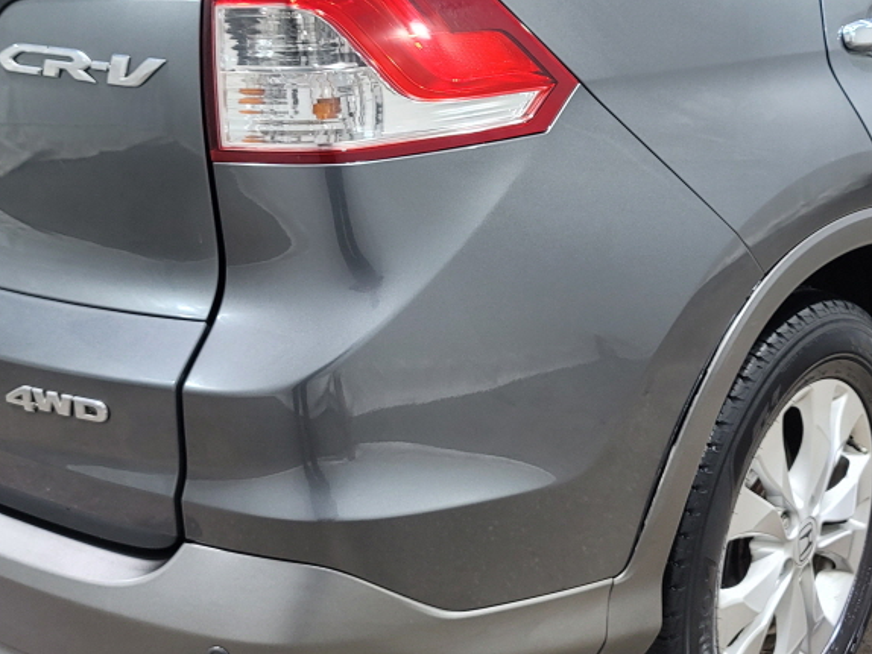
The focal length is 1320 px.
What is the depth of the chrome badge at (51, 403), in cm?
130.9
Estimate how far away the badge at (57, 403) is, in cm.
130.9
